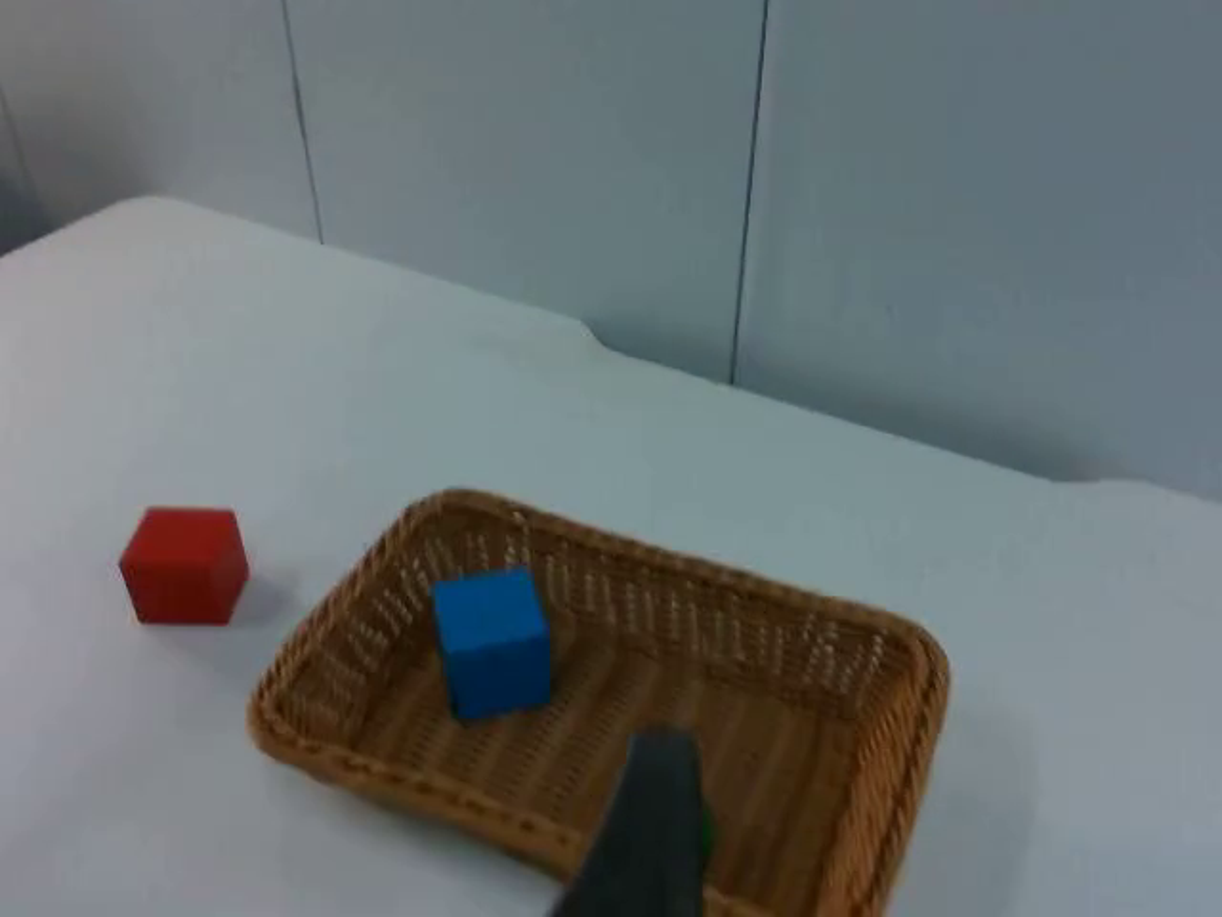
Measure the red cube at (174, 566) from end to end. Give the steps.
Actual size ≈ 6.9 cm
Opposite edges: (121, 566), (247, 566)
Size in the image = 247 - 121 = 126 px
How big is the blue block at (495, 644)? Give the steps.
Actual size ≈ 6.8 cm
Opposite edges: (483, 576), (507, 711)
Size in the image = √((507 - 483)² + (711 - 576)²) = 137 px
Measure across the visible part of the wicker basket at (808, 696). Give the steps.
Actual size ≈ 29.6 cm
Opposite edges: (306, 621), (918, 803)
Size in the image = √((918 - 306)² + (803 - 621)²) = 638 px
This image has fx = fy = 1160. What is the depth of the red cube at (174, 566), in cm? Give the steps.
Depth = focal length · actual size / size in the image = 1160 · 6.9 / 126 = 63.5 cm
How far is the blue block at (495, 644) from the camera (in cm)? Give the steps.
Depth = focal length · actual size / size in the image = 1160 · 6.8 / 137 = 57.6 cm
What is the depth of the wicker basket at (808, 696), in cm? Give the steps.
Depth = focal length · actual size / size in the image = 1160 · 29.6 / 638 = 53.8 cm
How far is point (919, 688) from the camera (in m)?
0.537
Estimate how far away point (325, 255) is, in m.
1.022
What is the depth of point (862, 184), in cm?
75.5
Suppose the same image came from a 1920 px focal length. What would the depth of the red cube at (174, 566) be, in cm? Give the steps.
Depth = focal length · actual size / size in the image = 1920 · 6.9 / 126 = 105.1 cm
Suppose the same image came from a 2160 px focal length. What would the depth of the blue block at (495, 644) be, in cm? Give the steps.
Depth = focal length · actual size / size in the image = 2160 · 6.8 / 137 = 107.2 cm
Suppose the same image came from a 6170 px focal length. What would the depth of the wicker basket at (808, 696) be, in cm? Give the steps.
Depth = focal length · actual size / size in the image = 6170 · 29.6 / 638 = 286.3 cm
